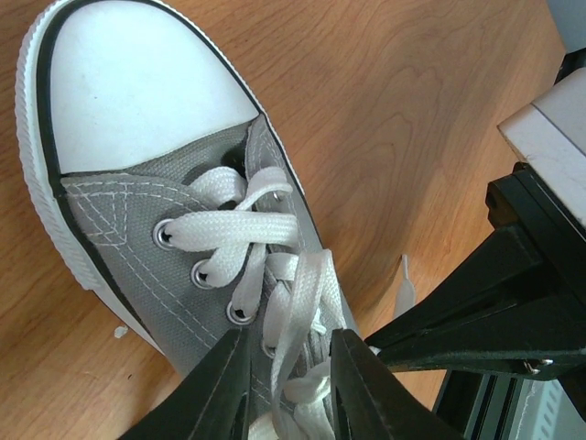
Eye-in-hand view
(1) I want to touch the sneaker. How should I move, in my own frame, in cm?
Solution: 3.6 cm left, 3.6 cm up and 2.4 cm forward.
